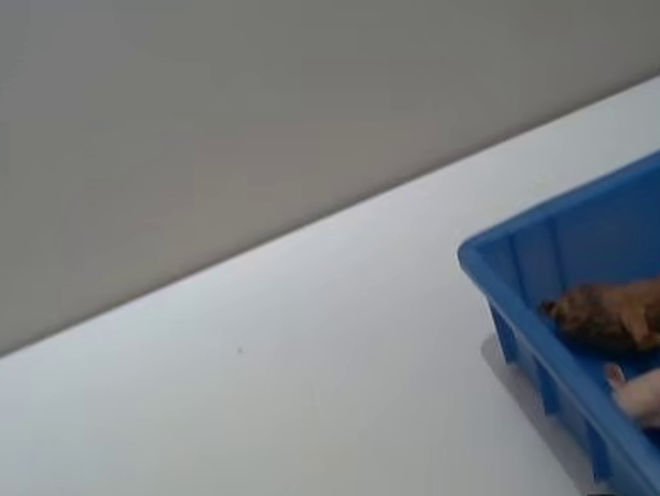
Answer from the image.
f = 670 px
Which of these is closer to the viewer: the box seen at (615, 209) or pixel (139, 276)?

the box seen at (615, 209)

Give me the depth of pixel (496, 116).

56.6 cm

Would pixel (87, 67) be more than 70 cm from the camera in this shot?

no

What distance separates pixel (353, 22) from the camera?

50.8 cm

